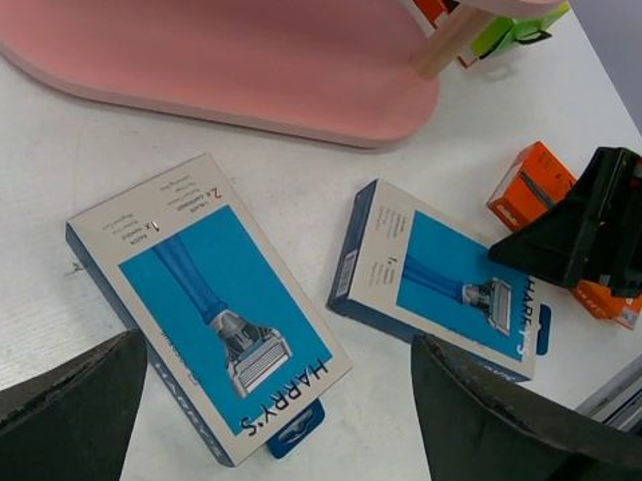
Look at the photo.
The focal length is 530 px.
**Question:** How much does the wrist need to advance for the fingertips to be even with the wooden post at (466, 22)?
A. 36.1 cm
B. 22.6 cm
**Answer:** A

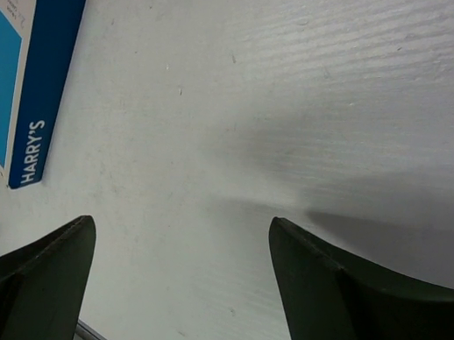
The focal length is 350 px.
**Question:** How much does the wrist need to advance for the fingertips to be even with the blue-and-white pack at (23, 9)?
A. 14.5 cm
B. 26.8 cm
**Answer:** A

